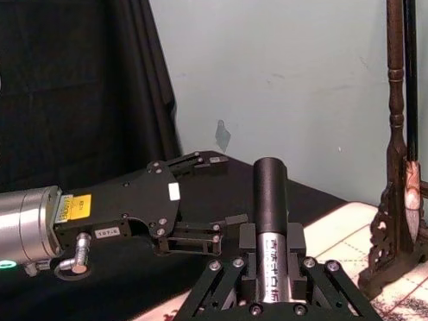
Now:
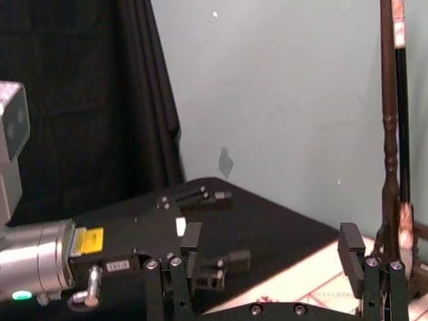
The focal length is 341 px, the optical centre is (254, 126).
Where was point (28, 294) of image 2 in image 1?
[13, 263]
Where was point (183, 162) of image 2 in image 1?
[179, 138]
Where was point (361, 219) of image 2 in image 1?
[364, 188]
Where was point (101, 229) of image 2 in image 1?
[89, 196]
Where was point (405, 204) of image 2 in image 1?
[412, 163]
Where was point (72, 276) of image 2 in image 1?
[59, 244]
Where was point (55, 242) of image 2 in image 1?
[38, 209]
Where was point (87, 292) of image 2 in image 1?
[75, 259]
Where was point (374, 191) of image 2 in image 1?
[378, 158]
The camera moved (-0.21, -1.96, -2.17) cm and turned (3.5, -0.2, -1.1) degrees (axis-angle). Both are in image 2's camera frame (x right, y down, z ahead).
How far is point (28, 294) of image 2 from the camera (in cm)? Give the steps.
In image 1: (13, 263)
Lens distortion: small
Corrected for the turn = (13, 263) rotated by (-3.5, 0.2, 1.1) degrees = (6, 283)
Disparity in x = 6 - 28 = -22 px
Pixels from centre = 6 - 254 = -248 px
Depth = (focal length * move right - pixels from centre * move ahead) / disparity = (341 * (-0.21) - (-248) * (-2.17)) / (-22) = (-71.61 - 538.16) / (-22) = -609.77 / (-22) = 27.7 cm
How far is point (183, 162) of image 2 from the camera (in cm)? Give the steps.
In image 1: (179, 138)
Lens distortion: small
Corrected for the turn = (179, 138) rotated by (-3.5, 0.2, 1.1) degrees = (180, 157)
Disparity in y = 157 - 162 = -5 px, too small to triangulate
Estimated depth ≈ 101.3 cm
